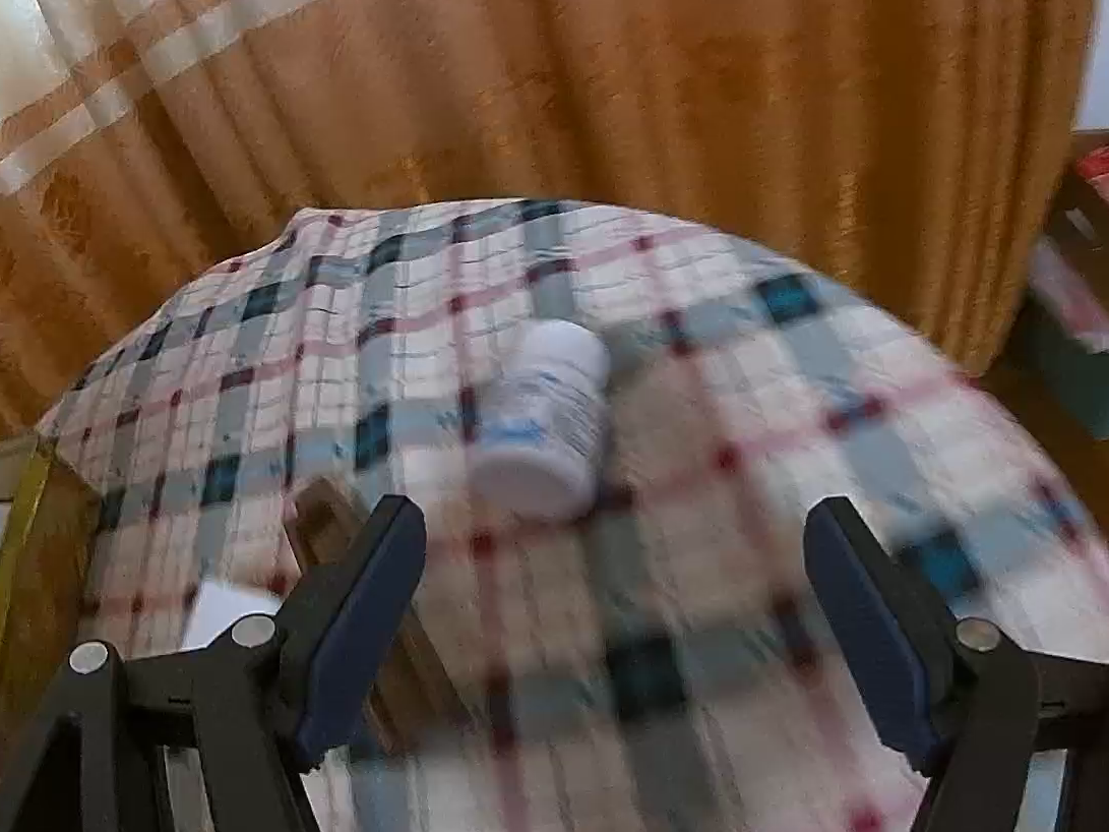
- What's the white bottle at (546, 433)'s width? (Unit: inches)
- Somewhere near 1.5 in.
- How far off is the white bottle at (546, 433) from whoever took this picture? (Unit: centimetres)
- The depth is 16.6 cm.
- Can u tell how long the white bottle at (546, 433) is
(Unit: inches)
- It comes to about 2.5 in.
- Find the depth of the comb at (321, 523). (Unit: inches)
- The comb at (321, 523) sits about 7.2 in away.
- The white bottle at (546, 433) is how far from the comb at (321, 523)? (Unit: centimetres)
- Roughly 8.6 cm.
